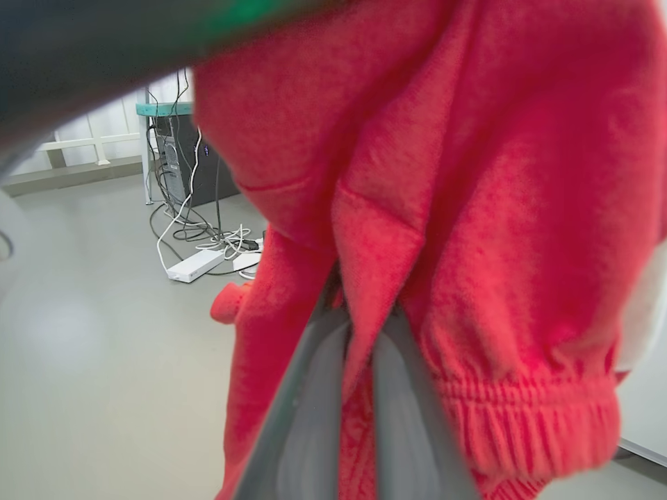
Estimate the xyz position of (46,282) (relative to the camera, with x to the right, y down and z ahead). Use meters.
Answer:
(-0.989, 0.114, 1.222)

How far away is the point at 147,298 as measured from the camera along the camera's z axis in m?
1.12

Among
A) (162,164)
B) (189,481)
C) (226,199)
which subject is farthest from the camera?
(226,199)

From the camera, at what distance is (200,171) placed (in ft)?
5.82

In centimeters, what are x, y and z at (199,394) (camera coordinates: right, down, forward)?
(-29.4, 32.0, 77.2)

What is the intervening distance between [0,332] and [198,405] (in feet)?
2.29

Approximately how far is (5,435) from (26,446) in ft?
0.23

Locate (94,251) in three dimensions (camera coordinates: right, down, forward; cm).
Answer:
(-95.7, 0.4, 142.4)

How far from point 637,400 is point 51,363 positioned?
1253 millimetres

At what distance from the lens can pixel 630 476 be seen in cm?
56.4

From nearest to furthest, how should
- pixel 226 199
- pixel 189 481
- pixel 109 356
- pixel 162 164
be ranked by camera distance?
pixel 189 481, pixel 109 356, pixel 162 164, pixel 226 199

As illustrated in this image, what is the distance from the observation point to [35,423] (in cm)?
71.8

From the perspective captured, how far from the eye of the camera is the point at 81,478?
0.61 metres

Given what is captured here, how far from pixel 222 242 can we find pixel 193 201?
0.50 metres

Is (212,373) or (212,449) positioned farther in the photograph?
(212,373)

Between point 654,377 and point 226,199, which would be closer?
point 654,377

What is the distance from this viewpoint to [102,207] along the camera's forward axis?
1.89 m

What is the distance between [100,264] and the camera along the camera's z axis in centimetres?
132.6

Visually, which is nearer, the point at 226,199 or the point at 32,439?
the point at 32,439

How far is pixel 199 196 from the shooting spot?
183.7 centimetres

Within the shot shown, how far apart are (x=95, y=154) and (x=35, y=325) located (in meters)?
1.64

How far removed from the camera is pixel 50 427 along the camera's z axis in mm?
712

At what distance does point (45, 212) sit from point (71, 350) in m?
1.32
